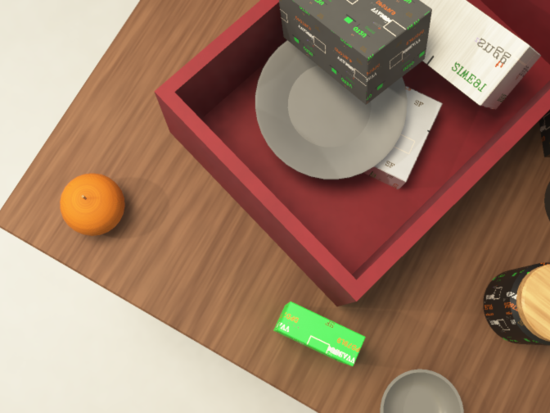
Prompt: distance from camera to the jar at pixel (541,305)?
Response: It's about 574 mm away.

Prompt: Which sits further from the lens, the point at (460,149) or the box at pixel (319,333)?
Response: Farther: the point at (460,149)

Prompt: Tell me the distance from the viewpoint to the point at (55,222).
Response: I'd estimate 664 mm.

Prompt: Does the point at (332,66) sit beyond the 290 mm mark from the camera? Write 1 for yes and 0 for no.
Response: 1

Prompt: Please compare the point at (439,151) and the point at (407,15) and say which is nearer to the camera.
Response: The point at (407,15).

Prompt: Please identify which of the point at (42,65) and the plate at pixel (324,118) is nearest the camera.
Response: It's the plate at pixel (324,118).

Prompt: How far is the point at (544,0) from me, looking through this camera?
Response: Roughly 656 mm.

